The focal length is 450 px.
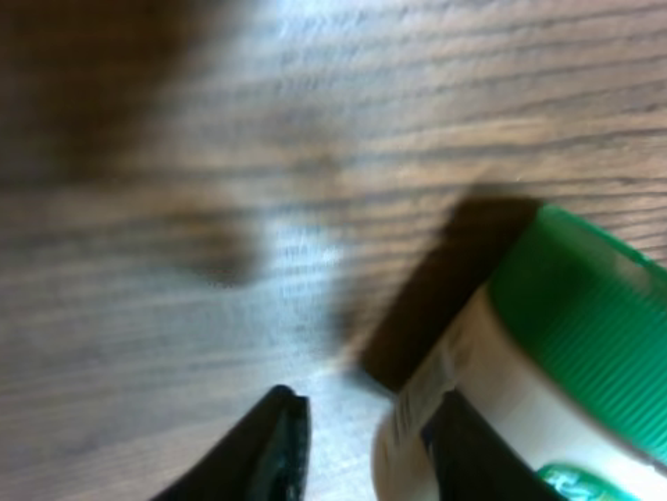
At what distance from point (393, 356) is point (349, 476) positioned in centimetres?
6.3

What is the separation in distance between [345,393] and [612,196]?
98 mm

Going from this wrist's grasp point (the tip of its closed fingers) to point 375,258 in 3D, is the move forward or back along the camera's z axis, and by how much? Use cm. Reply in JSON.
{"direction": "forward", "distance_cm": 1.8}

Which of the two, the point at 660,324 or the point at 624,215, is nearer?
the point at 660,324

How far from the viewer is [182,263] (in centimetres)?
10.1

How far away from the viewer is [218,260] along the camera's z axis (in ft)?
0.34

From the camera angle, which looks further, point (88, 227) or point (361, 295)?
point (361, 295)

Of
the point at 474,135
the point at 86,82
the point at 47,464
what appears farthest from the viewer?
the point at 47,464

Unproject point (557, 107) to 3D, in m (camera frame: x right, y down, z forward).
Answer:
(0.053, -0.033, 0.102)

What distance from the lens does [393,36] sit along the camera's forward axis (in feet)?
0.28

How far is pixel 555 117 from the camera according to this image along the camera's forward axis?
103mm

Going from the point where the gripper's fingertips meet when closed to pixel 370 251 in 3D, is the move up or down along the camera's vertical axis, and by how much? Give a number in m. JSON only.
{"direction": "up", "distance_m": 0.034}

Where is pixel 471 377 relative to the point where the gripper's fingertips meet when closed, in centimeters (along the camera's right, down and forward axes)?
(2.5, -0.6, 0.4)

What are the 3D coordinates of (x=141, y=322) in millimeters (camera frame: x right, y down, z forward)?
(-44, 16, 107)

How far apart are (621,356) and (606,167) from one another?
5.9 cm

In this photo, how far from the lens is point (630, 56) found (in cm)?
9.9

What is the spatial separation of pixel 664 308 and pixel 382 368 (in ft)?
0.26

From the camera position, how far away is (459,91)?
0.308 ft

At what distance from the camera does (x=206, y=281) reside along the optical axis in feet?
0.34

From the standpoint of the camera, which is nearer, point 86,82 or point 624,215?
point 86,82

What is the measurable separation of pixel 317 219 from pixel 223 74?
0.118ft

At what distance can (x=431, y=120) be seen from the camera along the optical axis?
9.6 centimetres

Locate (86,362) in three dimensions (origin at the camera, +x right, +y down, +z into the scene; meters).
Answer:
(-0.058, 0.026, 0.110)

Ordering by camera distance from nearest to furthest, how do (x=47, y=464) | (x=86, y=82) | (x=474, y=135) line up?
(x=86, y=82), (x=474, y=135), (x=47, y=464)

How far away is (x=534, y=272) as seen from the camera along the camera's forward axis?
0.315 ft

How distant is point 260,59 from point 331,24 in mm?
14

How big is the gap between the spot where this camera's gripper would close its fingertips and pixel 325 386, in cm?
4.3
